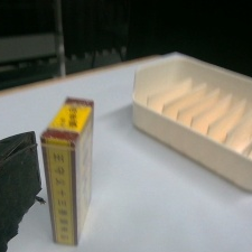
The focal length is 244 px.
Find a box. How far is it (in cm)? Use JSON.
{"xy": [66, 173], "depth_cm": 17.4}
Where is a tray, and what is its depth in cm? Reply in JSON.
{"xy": [225, 120], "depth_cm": 34.3}
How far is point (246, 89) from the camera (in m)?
0.379
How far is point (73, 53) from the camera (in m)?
2.618
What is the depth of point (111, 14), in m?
2.572
